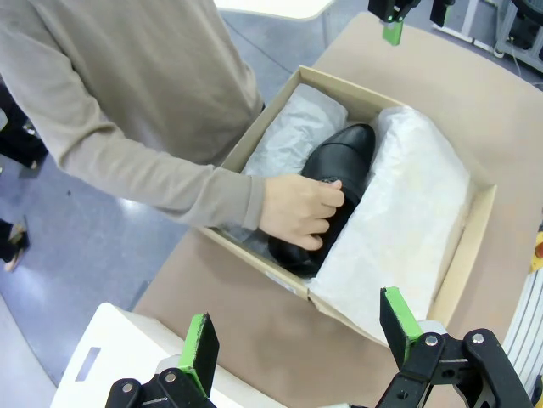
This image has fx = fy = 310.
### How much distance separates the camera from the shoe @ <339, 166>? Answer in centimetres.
About 44cm from the camera.

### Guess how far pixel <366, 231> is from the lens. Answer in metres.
Depth: 0.39m.

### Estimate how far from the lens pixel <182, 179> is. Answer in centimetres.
Pixel <182, 179> sits about 37cm away.

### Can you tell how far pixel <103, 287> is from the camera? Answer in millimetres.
I'd estimate 1633mm.

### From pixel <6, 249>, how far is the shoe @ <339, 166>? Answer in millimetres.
About 2563mm apart.

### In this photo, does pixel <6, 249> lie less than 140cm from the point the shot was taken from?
No.

